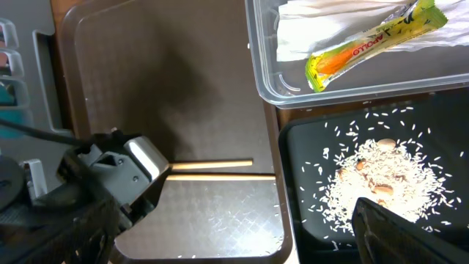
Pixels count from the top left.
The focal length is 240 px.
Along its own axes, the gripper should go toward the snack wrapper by eighteen centimetres to the right and eight centimetres up.
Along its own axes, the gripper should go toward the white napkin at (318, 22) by nine centimetres to the right and seven centimetres up.
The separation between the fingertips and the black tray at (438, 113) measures twenty-eight centimetres.
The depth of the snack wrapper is twenty-two centimetres.
